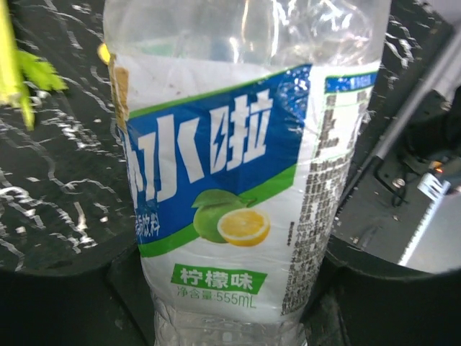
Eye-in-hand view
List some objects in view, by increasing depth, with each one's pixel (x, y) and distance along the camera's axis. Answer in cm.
1. yellow object: [241, 227]; 6.7 cm
2. yellow object: [104, 54]; 37.2 cm

